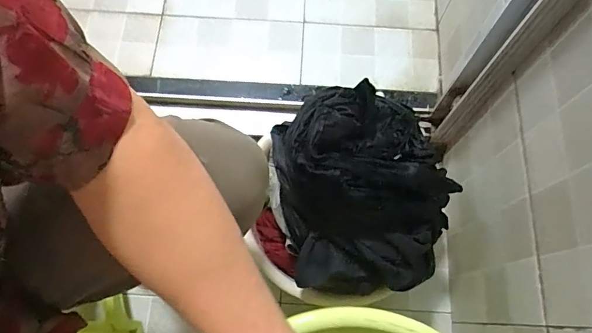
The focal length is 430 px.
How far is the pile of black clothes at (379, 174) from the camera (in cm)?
56.6
